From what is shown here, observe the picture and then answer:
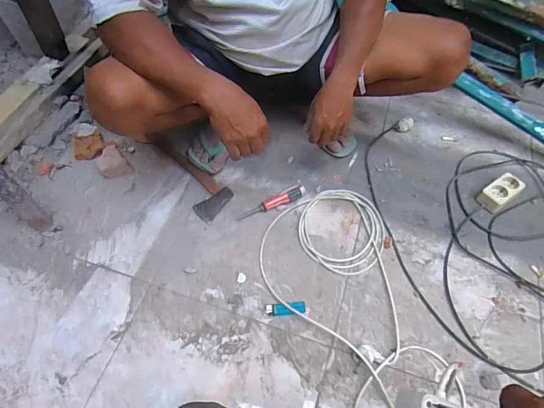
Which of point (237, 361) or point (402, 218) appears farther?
point (402, 218)

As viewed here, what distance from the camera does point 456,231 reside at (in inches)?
34.38

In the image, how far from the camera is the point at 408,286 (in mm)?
801

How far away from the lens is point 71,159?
3.200 feet

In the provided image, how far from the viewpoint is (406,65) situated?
75.4cm

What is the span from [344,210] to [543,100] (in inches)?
29.51

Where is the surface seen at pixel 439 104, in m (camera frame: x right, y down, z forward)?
(0.506, -0.302, 1.122)

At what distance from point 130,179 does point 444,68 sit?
767 millimetres

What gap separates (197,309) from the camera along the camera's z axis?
2.525 feet

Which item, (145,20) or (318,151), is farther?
(318,151)

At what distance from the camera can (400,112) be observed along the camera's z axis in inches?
43.24

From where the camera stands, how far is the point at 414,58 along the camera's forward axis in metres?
0.74

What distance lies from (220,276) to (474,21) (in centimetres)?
112.1

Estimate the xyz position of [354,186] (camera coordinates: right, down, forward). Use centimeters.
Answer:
(20.9, -4.4, 94.5)

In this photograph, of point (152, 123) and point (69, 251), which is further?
point (69, 251)

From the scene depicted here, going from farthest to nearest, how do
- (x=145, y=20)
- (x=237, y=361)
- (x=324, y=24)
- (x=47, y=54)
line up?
(x=47, y=54)
(x=324, y=24)
(x=237, y=361)
(x=145, y=20)

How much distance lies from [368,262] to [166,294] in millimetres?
445

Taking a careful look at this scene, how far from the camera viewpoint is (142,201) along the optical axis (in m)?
0.92

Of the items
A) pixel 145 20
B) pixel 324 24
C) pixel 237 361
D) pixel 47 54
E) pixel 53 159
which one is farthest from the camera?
pixel 47 54

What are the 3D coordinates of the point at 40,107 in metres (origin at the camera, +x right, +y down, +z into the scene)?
(-0.640, -0.268, 1.028)

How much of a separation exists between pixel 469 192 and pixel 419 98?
1.164 feet

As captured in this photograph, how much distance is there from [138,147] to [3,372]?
22.87 inches

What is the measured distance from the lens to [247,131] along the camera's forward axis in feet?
2.12
